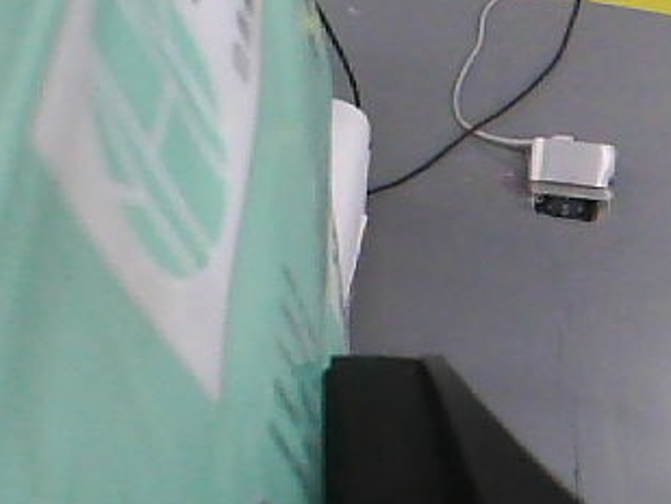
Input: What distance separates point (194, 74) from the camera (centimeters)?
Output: Looks like 9.5 cm.
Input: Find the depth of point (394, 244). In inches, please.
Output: Its depth is about 61.4 in.
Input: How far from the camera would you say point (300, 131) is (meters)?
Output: About 0.129 m from the camera.
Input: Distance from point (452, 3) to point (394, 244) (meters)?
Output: 0.561 m or so.
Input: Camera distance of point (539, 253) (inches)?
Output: Around 62.0 in.
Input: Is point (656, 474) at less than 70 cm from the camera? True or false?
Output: false
